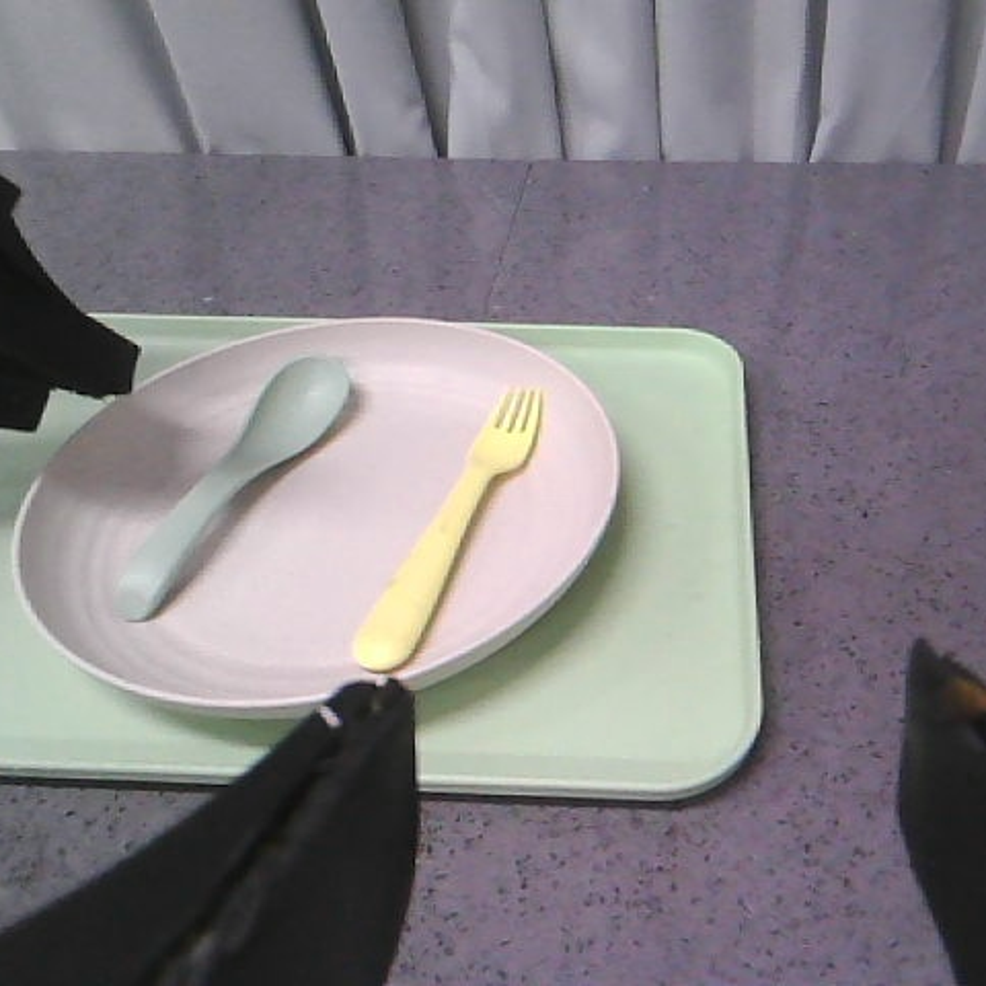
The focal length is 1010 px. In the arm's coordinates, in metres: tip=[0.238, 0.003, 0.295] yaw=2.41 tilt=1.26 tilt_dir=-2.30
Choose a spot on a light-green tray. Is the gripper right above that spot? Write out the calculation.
Light-green tray: at (627, 697)
Spot straight below the gripper: below the image
Error right in the image ≈ -0.014 m
Error up in the image ≈ 0.152 m
Image right, in the arm's axes = (cos(yaw), sin(yaw)) = (cos(2.41), sin(2.41)) = (-0.744, 0.668)
Image up, in the arm's axes = (-sin(yaw), cos(yaw)) = (-0.668, -0.744)
Move = error right × image right + error up × image up = -0.014 × (-0.744, 0.668) + 0.152 × (-0.668, -0.744) = (-0.091, -0.122) m
Target = tip + move = (0.238, 0.003) + (-0.091, -0.122) = (0.147, -0.119) m
Length of the move = √((-0.091)² + (-0.122)²) = 0.152 m
Lined up (within 0.02 m)? 0.152 ≥ 0.02, so no
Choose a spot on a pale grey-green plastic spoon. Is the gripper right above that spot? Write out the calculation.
Pale grey-green plastic spoon: at (302, 399)
Spot straight below the gripper: below the image
Error right in the image ≈ -0.162 m
Error up in the image ≈ 0.317 m
Image right, in the arm's axes = (cos(yaw), sin(yaw)) = (cos(2.41), sin(2.41)) = (-0.744, 0.668)
Image up, in the arm's axes = (-sin(yaw), cos(yaw)) = (-0.668, -0.744)
Move = error right × image right + error up × image up = -0.162 × (-0.744, 0.668) + 0.317 × (-0.668, -0.744) = (-0.091, -0.344) m
Target = tip + move = (0.238, 0.003) + (-0.091, -0.344) = (0.147, -0.341) m
Length of the move = √((-0.091)² + (-0.344)²) = 0.356 m
Lined up (within 0.02 m)? 0.356 ≥ 0.02, so no
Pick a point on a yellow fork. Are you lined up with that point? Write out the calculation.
Yellow fork: at (389, 635)
Spot straight below the gripper: below the image
Error right in the image ≈ -0.098 m
Error up in the image ≈ 0.174 m
Image right, in the arm's axes = (cos(yaw), sin(yaw)) = (cos(2.41), sin(2.41)) = (-0.744, 0.668)
Image up, in the arm's axes = (-sin(yaw), cos(yaw)) = (-0.668, -0.744)
Move = error right × image right + error up × image up = -0.098 × (-0.744, 0.668) + 0.174 × (-0.668, -0.744) = (-0.043, -0.195) m
Target = tip + move = (0.238, 0.003) + (-0.043, -0.195) = (0.195, -0.192) m
Length of the move = √((-0.043)² + (-0.195)²) = 0.200 m
Lined up (within 0.02 m)? 0.200 ≥ 0.02, so no
